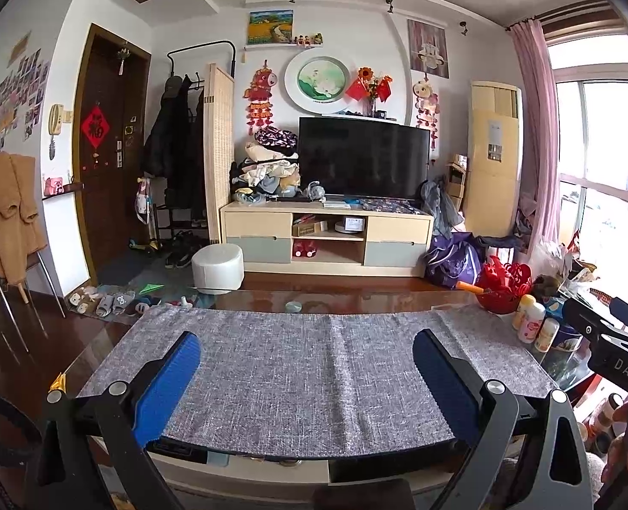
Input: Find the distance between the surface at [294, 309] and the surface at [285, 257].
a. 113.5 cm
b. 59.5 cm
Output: a
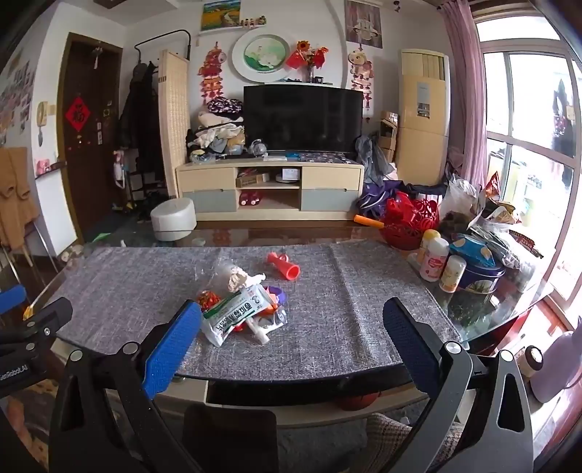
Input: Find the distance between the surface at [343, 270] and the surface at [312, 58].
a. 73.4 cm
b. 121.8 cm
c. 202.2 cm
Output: c
